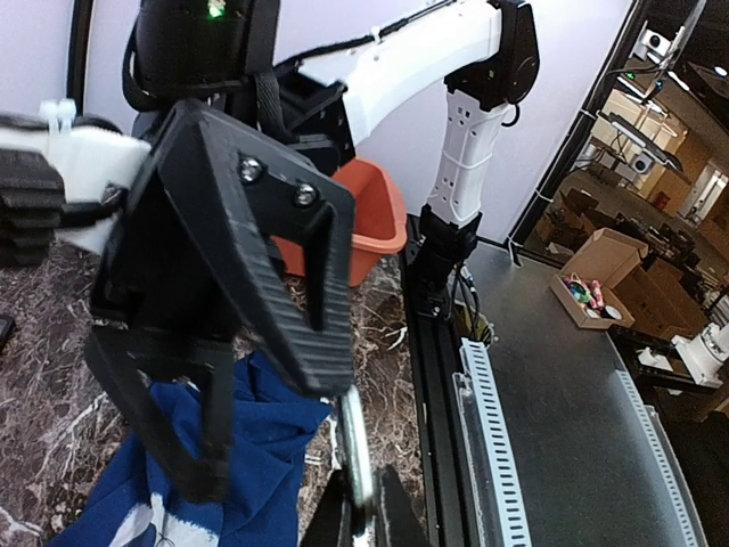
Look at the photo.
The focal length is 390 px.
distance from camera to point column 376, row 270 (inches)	24.4
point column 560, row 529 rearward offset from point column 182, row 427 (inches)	3.2
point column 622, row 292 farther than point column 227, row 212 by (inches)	71.4
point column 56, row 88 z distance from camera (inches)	22.1
